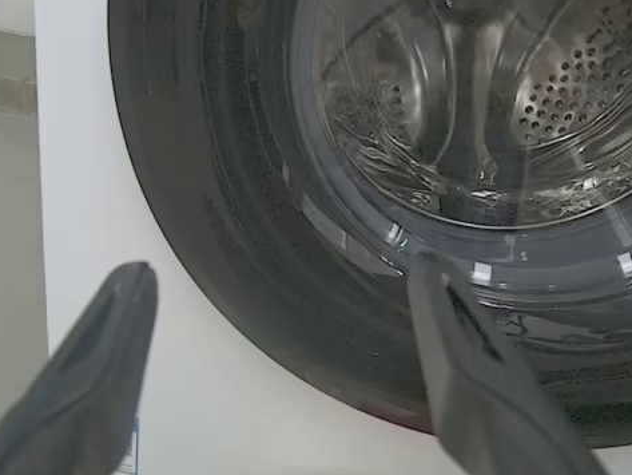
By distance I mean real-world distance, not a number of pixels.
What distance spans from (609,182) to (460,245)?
0.10 meters

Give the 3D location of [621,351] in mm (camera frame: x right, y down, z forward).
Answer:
(178, 66, 396)

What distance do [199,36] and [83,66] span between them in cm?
7.9

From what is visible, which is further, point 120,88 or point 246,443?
point 246,443

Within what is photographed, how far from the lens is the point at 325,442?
1.642 ft

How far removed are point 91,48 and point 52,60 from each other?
0.03 meters

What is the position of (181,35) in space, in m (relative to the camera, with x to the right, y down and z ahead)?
(-0.068, -0.102, 0.321)

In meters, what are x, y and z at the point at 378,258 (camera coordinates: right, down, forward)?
(0.039, 0.013, 0.416)

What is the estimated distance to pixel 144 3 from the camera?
309mm

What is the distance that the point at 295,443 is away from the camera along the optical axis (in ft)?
1.65

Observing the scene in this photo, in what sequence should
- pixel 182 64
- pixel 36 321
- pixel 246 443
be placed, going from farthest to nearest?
pixel 36 321, pixel 246 443, pixel 182 64

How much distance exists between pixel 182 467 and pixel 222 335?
5.74 inches

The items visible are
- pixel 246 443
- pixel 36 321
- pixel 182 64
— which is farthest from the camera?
pixel 36 321

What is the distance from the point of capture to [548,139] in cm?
39.6

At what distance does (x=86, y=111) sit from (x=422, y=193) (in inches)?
8.31

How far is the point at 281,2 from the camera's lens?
0.34m

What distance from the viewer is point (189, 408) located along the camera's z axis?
1.634ft

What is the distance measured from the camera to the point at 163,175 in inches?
14.17

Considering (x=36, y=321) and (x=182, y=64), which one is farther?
(x=36, y=321)

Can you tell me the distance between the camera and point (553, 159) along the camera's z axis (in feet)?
1.32

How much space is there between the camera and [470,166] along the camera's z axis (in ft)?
1.34

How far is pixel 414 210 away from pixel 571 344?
0.12m
